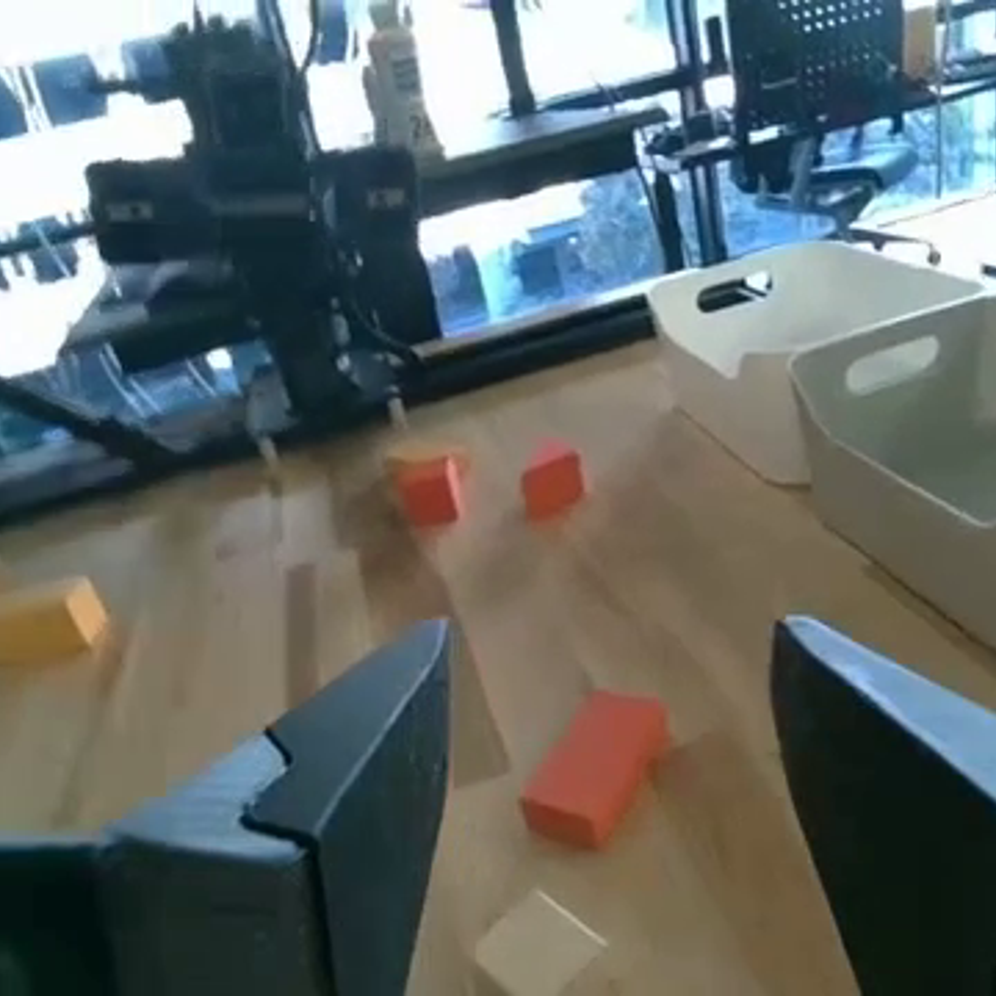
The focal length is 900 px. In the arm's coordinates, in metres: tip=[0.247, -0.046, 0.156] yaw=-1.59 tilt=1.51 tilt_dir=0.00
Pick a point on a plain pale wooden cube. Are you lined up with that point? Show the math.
Plain pale wooden cube: pixel (540, 944)
Spot straight below the gripper: below the picture
Offset right in the picture ≈ -0.048 m
Offset up in the picture ≈ 0.101 m
Picture right, in the arm's axes = (cos(yaw), sin(yaw)) = (cos(-1.59), sin(-1.59)) = (-0.019, -1.000)
Picture up, in the arm's axes = (-sin(yaw), cos(yaw)) = (1.000, -0.019)
Move = offset right × picture right + offset up × picture up = -0.048 × (-0.019, -1.000) + 0.101 × (1.000, -0.019) = (0.102, 0.046) m
Target = tip + move = (0.247, -0.046) + (0.102, 0.046) = (0.349, 0.000) m
Length of the move = √(0.102² + 0.046²) = 0.112 m
Lined up (within 0.02 m)? 0.112 ≥ 0.02, so no
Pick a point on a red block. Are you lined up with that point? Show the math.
Red block: pixel (590, 776)
Spot straight below the gripper: below the picture
Offset right in the picture ≈ -0.027 m
Offset up in the picture ≈ 0.155 m
Picture right, in the arm's axes = (cos(yaw), sin(yaw)) = (cos(-1.59), sin(-1.59)) = (-0.019, -1.000)
Picture up, in the arm's axes = (-sin(yaw), cos(yaw)) = (1.000, -0.019)
Move = offset right × picture right + offset up × picture up = -0.027 × (-0.019, -1.000) + 0.155 × (1.000, -0.019) = (0.156, 0.024) m
Target = tip + move = (0.247, -0.046) + (0.156, 0.024) = (0.403, -0.022) m
Length of the move = √(0.156² + 0.024²) = 0.158 m
Lined up (within 0.02 m)? 0.158 ≥ 0.02, so no
